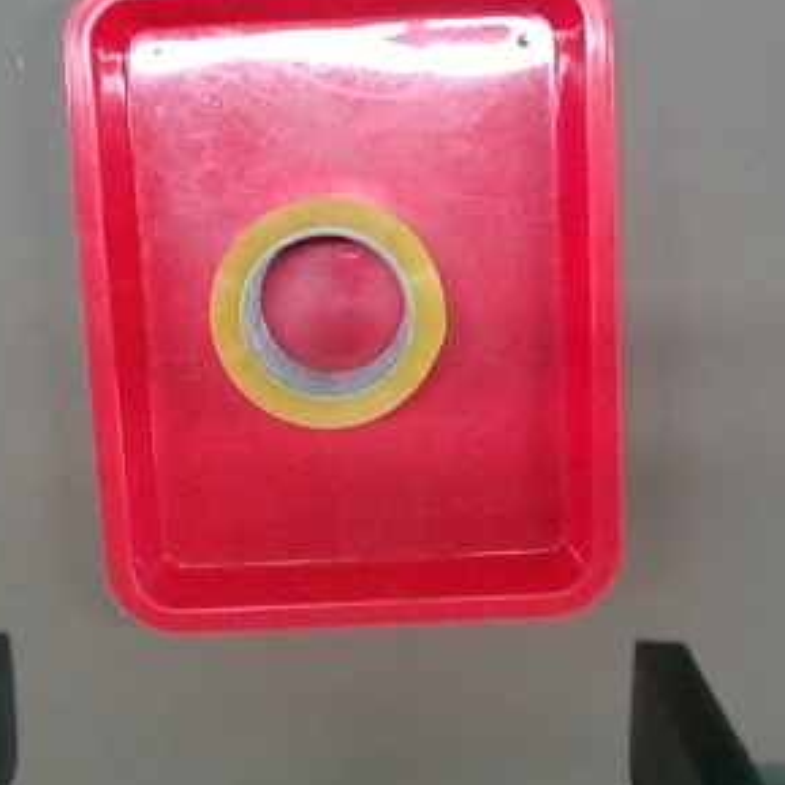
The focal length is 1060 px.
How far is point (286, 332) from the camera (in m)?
0.55
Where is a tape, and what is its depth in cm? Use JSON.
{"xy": [302, 395], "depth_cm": 50.6}
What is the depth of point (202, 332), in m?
0.55
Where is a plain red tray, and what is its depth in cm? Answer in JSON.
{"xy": [435, 90], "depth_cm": 53.7}
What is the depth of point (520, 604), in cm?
54.2
